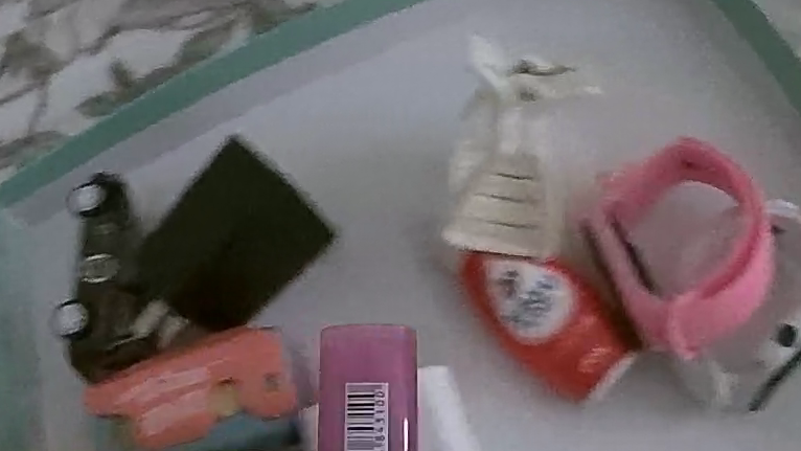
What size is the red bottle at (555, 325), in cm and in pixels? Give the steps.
Real span ≈ 4.8 cm
Edges: (483, 253), (612, 382)
Span in pixels = √((612 − 483)² + (382 − 253)²) = 182 px
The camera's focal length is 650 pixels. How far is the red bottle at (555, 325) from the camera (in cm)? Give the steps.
Depth = focal length × real span / span in pixels = 650 × 4.8 / 182 = 17.1 cm
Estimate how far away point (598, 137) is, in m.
0.196
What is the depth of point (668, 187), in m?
0.174
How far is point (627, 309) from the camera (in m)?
0.149
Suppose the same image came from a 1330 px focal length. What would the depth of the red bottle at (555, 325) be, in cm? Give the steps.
Depth = focal length × real span / span in pixels = 1330 × 4.8 / 182 = 35.1 cm
